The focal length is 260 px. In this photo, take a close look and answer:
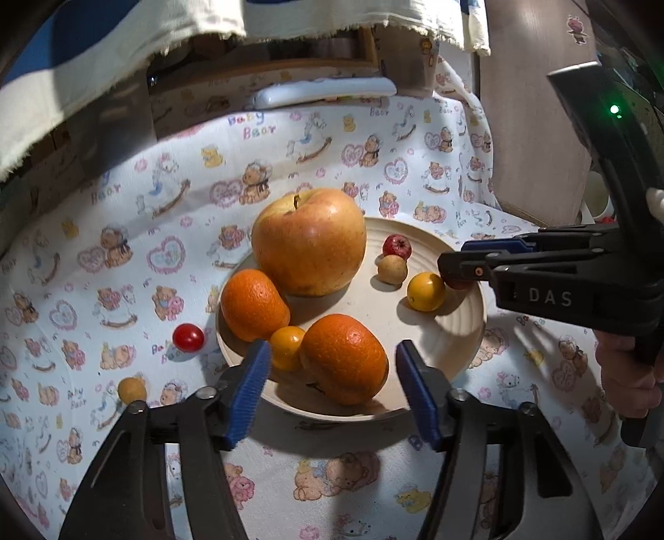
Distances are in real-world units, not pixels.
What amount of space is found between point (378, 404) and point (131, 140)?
0.253 meters

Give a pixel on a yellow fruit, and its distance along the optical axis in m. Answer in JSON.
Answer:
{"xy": [286, 347], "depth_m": 0.140}

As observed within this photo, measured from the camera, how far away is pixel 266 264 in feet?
0.546

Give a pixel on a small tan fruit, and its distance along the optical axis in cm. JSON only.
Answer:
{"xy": [132, 389], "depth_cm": 12.9}

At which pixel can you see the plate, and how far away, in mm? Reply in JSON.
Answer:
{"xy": [465, 341], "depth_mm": 141}

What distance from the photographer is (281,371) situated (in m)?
0.146

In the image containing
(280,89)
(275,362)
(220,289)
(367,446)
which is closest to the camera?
(367,446)

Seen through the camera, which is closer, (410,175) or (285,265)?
(285,265)

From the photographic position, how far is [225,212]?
0.640 ft

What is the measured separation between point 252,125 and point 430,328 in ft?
0.666

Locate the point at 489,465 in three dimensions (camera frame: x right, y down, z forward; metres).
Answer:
(0.089, 0.105, 0.093)

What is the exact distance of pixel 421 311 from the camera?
174mm

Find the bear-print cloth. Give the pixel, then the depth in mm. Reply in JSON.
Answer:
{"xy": [136, 258], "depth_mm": 164}

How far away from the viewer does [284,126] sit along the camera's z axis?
18.1cm

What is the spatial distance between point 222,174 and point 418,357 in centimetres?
18.3

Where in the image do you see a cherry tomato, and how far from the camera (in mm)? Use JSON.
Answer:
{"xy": [188, 337], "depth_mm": 164}

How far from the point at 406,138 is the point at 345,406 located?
11.26 inches

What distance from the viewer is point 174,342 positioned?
0.529 ft

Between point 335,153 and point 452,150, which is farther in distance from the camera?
point 452,150

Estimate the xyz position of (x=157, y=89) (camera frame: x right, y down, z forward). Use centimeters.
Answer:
(-20.2, -21.9, 18.4)

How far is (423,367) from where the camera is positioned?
0.086 meters

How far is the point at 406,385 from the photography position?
92 mm
